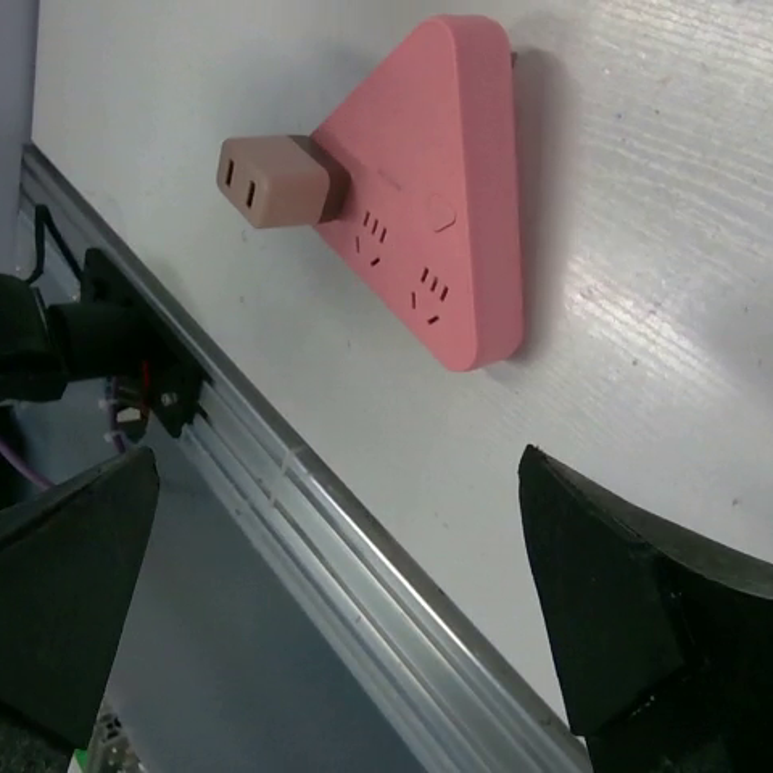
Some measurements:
(1) Someone behind the camera has a finger on the plug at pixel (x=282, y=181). Should I tell them to slide it right or left to reach the adapter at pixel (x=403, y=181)?
Solution: right
(2) Is the x-value of the adapter larger than that of the plug in the image?
Solution: yes
